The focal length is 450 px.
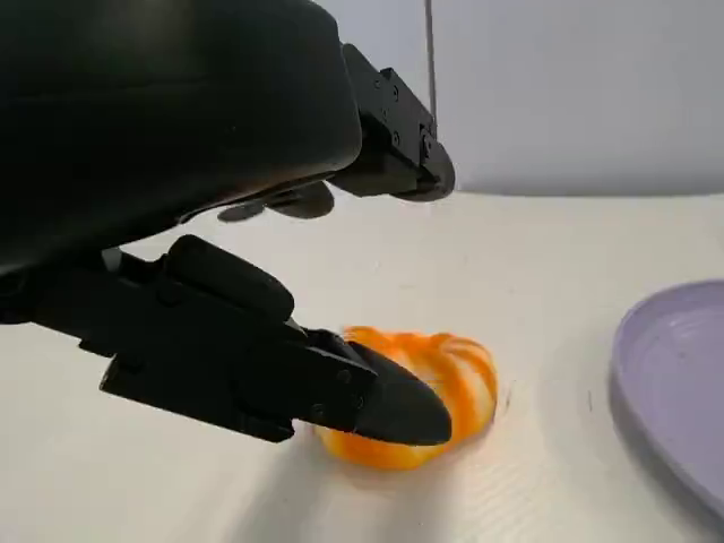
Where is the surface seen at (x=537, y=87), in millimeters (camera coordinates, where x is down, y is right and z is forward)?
(-200, 182, 475)

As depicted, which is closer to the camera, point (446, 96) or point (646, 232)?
point (646, 232)

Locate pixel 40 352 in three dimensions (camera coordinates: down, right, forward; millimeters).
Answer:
(69, -285, 383)

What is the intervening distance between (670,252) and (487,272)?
0.168 m

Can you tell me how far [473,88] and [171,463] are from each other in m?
0.460

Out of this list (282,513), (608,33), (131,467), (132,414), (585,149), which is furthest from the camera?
(585,149)

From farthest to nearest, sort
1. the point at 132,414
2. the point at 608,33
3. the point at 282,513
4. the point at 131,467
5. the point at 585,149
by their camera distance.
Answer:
the point at 585,149, the point at 608,33, the point at 132,414, the point at 131,467, the point at 282,513

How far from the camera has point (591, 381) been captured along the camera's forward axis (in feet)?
0.931

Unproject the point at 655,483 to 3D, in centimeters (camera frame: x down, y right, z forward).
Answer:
(10.5, 14.3, 21.9)

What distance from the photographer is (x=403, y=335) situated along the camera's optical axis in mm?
277

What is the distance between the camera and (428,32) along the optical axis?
0.476 m

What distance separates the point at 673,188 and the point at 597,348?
0.302m

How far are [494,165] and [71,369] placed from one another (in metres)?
0.482

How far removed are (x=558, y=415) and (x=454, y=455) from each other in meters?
0.069

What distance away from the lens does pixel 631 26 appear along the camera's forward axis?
419 millimetres

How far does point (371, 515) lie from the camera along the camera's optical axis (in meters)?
0.223

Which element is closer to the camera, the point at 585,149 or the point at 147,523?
the point at 147,523

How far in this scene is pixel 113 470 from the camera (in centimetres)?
26.6

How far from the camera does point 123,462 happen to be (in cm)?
27.0

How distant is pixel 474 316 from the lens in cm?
35.9

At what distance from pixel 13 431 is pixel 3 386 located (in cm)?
6.5

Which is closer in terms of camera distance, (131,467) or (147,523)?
(147,523)

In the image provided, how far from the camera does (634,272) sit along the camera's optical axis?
0.384 meters
